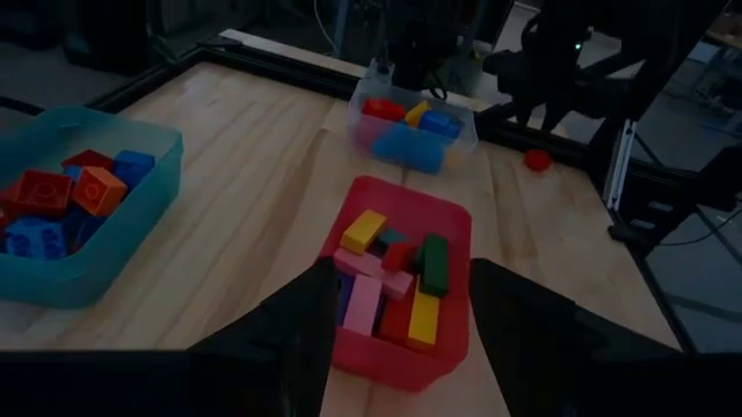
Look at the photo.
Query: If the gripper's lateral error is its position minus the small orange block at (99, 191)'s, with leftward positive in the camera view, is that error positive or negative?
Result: negative
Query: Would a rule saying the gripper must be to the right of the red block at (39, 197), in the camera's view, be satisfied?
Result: yes
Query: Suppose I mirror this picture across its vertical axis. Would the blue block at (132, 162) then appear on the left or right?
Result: right
